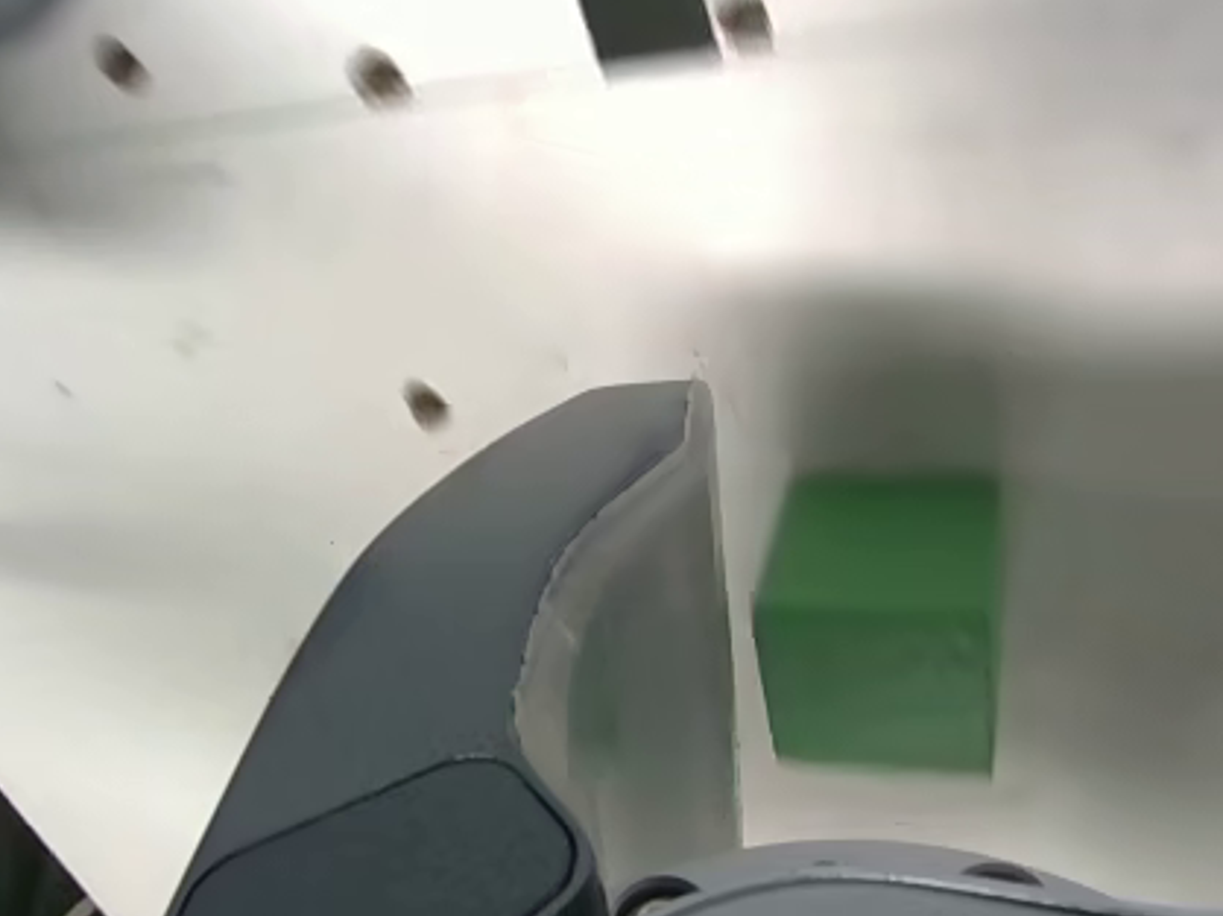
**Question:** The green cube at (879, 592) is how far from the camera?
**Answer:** 0.19m.

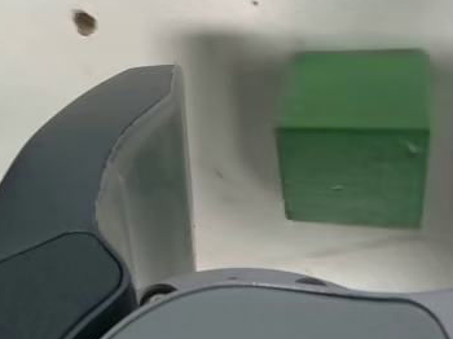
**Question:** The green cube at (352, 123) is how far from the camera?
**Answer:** 0.13m.

